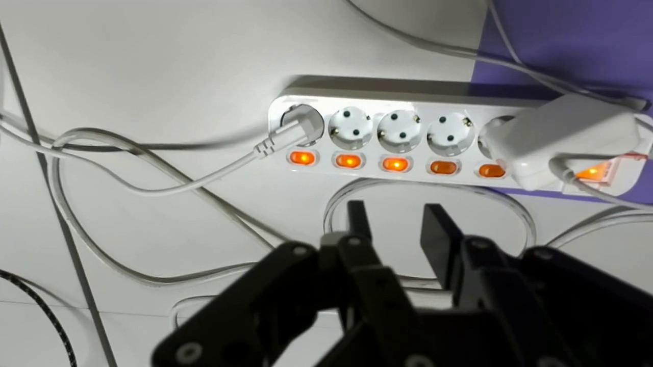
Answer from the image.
Tell me which of the plug near (293, 129) and the white charger near (567, 132) is more distant from the lens.
the plug
Is point (350, 341) at less than 0.05 meters from the camera?
no
Which one is more distant from the lens: point (502, 75) or point (203, 265)?
point (203, 265)
Judge whether point (325, 184) lies more than 0.18 meters away from the camera.
yes
What is the depth value of point (406, 219)?
0.399 meters
Can you estimate how far the plug near (293, 129) is from the white charger near (567, 132)?
0.193 meters
i need the depth for point (343, 98)
0.312 meters
How far off is point (147, 57) from whoever took this picture?
0.353 meters
